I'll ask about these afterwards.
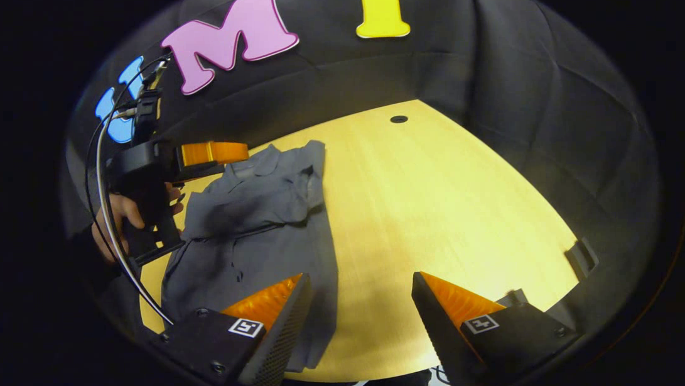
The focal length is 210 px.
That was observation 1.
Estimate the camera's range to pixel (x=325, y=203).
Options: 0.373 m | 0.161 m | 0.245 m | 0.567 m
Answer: 0.373 m
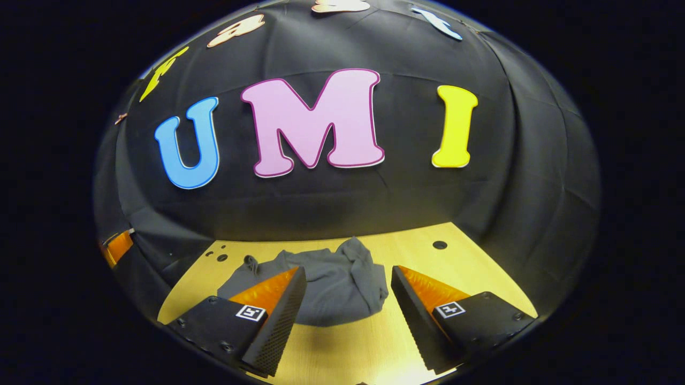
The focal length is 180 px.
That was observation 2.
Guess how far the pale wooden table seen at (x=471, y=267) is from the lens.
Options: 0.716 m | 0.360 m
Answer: 0.360 m
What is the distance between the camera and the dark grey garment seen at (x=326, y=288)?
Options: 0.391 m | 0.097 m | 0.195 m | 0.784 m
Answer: 0.391 m
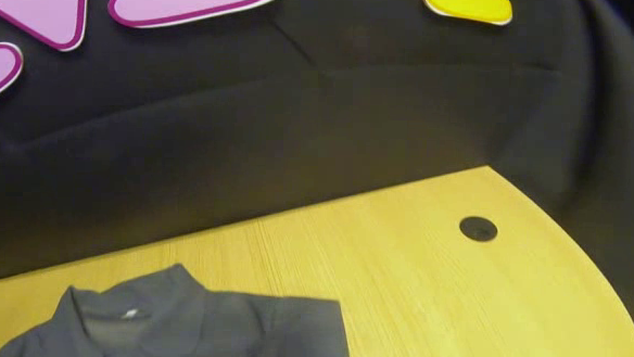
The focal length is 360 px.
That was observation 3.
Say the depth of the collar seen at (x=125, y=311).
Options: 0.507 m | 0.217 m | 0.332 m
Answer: 0.332 m
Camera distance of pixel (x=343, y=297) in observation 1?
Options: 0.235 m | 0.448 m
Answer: 0.235 m
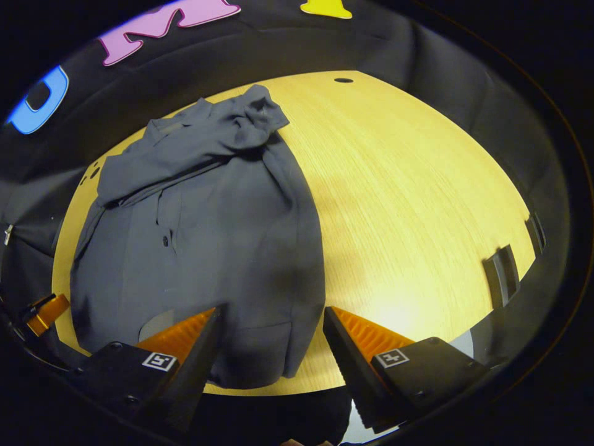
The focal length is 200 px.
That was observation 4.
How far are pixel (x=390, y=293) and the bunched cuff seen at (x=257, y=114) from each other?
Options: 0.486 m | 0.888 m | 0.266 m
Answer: 0.266 m
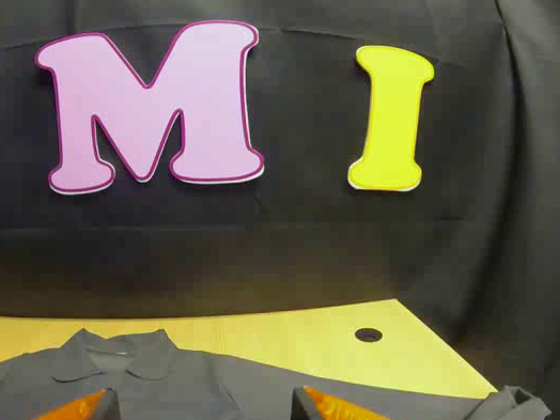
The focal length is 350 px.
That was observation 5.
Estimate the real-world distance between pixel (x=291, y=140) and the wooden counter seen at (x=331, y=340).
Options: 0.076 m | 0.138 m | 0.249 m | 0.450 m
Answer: 0.450 m
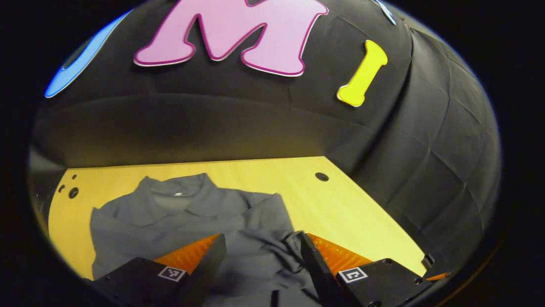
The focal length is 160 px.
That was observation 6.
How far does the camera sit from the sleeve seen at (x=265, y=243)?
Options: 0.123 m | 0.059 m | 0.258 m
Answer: 0.258 m
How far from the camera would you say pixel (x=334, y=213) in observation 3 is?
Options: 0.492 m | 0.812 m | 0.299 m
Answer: 0.492 m
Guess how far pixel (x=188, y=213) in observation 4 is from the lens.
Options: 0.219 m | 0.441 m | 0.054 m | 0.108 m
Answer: 0.219 m
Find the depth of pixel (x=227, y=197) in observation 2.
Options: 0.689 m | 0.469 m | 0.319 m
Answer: 0.469 m
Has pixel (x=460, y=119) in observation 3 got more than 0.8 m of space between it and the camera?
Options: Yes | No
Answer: No
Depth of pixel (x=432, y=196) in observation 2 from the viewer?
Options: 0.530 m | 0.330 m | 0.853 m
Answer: 0.530 m
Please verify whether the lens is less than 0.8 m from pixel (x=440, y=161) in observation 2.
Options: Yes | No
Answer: Yes
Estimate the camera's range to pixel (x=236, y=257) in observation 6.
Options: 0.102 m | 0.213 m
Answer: 0.213 m
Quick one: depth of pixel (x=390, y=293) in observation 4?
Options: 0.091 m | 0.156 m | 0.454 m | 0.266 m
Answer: 0.156 m
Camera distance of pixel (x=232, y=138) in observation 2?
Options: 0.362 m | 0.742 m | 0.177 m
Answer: 0.362 m
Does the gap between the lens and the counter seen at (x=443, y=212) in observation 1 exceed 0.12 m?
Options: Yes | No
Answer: Yes
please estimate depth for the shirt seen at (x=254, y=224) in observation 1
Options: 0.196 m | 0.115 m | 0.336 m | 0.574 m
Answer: 0.336 m
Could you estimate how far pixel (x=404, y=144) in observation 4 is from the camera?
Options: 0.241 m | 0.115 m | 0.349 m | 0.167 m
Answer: 0.241 m
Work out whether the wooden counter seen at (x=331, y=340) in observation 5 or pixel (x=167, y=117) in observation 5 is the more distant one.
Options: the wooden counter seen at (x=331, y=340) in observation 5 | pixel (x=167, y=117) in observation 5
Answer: the wooden counter seen at (x=331, y=340) in observation 5
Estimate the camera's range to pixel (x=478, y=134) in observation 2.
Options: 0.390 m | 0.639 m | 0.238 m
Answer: 0.390 m
